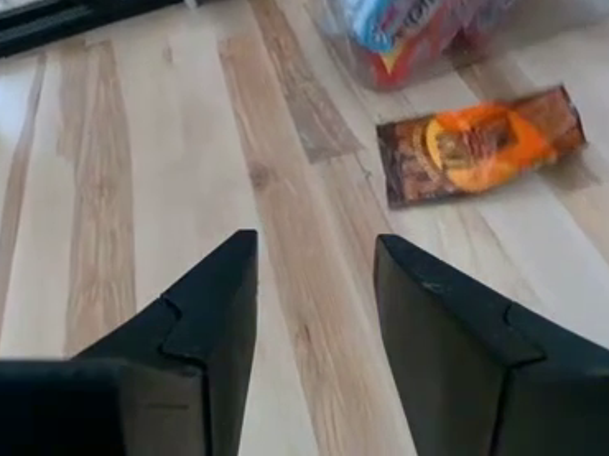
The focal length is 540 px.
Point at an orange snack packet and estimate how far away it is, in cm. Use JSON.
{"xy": [456, 152], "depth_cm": 35.4}
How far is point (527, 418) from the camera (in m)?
0.054
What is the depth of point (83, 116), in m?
0.481
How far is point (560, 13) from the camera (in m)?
0.406
